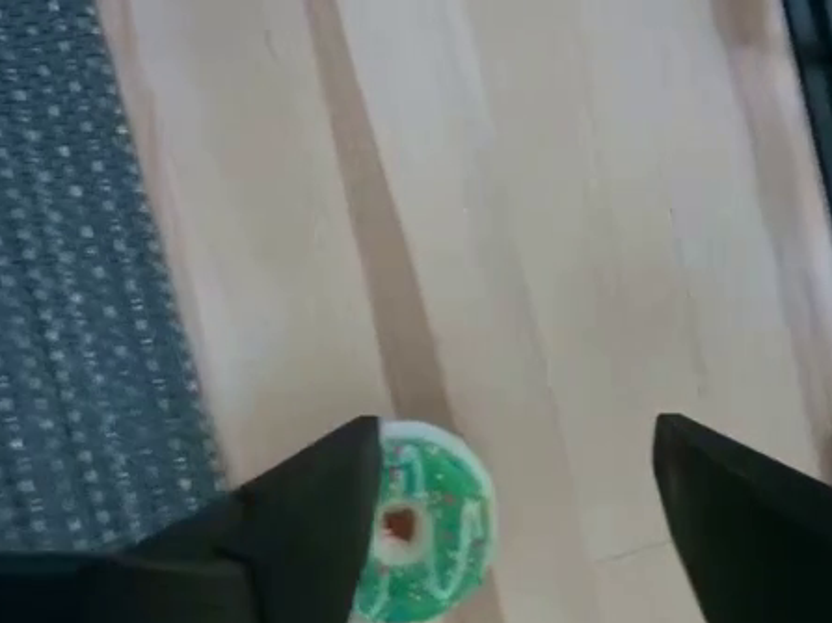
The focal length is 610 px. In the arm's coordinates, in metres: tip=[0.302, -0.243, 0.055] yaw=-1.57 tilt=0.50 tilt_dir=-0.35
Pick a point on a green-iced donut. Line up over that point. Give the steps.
Green-iced donut: at (429, 545)
Going straight down, the gripper lands at: (466, 435)
Gap right in the image ≈ -0.012 m
Gap up in the image ≈ -0.026 m
Image right, in the arm's axes = (cos(yaw), sin(yaw)) = (cos(-1.57), sin(-1.57)) = (0.001, -1.000)
Image up, in the arm's axes = (-sin(yaw), cos(yaw)) = (1.000, 0.001)
Move = gap right · image right + gap up · image up = -0.012 · (0.001, -1.000) + (-0.026) · (1.000, 0.001) = (-0.026, 0.012) m
Target = tip + move = (0.302, -0.243) + (-0.026, 0.012) = (0.276, -0.231) m
Length of the move = √((-0.026)² + 0.012²) = 0.029 m
Lined up to begin with (within 0.02 m)? 0.029 ≥ 0.02, so no
